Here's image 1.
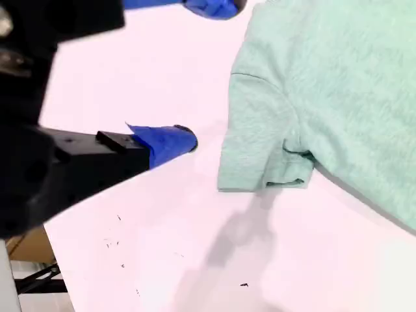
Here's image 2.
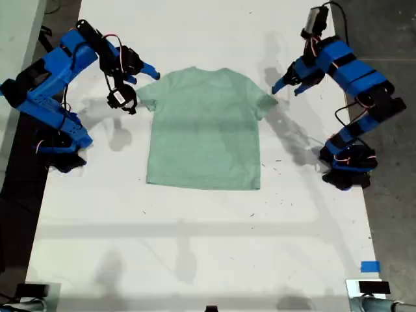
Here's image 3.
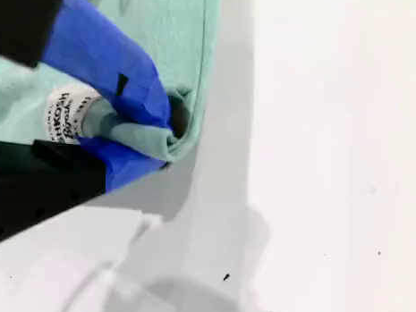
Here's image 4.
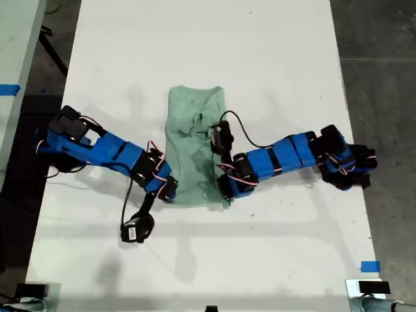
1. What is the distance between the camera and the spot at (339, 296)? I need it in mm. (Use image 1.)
Roughly 128 mm
